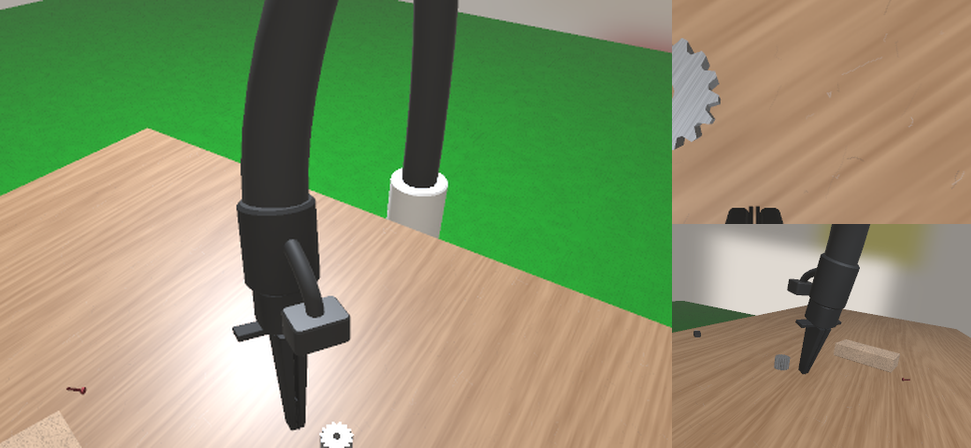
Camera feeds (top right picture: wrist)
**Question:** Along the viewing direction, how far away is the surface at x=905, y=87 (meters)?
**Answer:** I'd say 0.16 meters.

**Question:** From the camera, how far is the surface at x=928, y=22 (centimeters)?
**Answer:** The depth is 16 centimeters.

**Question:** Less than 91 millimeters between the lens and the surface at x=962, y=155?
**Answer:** no

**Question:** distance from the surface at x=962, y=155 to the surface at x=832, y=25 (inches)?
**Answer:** 2 inches

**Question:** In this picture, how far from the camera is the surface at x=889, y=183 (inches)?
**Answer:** 6 inches or so.

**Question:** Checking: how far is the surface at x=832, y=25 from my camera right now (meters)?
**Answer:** Close to 0.15 meters.

